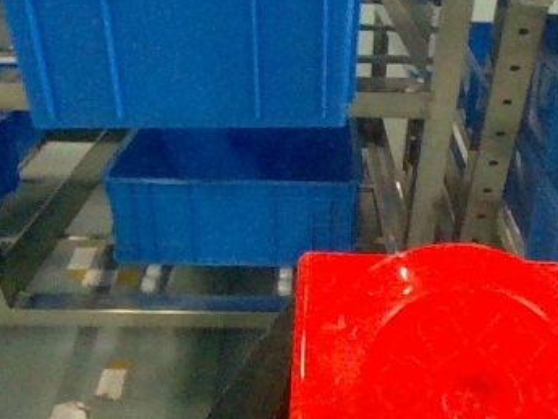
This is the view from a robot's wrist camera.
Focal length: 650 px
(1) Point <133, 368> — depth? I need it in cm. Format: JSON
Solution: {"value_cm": 134.5}
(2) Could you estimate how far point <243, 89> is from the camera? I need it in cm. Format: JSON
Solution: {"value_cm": 63.8}
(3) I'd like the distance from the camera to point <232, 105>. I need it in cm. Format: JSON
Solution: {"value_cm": 64.9}
